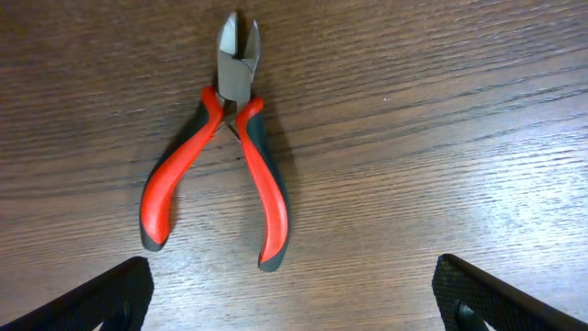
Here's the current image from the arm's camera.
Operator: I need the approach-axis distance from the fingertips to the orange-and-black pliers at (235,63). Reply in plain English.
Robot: 4.3 cm forward.
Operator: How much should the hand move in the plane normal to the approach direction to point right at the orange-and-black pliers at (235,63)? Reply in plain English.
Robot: Move the gripper 2.1 cm left and 5.8 cm up.
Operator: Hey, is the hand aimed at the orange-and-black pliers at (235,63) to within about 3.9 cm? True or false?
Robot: false
